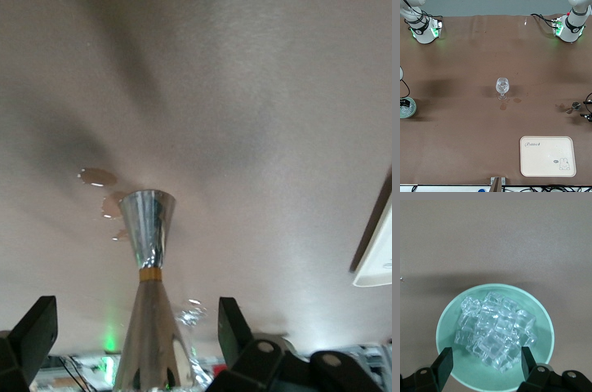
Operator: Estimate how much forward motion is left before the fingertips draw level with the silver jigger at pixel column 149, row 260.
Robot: 4.2 centimeters
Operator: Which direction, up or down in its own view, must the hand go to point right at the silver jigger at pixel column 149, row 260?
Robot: up
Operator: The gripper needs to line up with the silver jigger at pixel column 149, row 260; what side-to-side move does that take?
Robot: 0.6 centimeters right
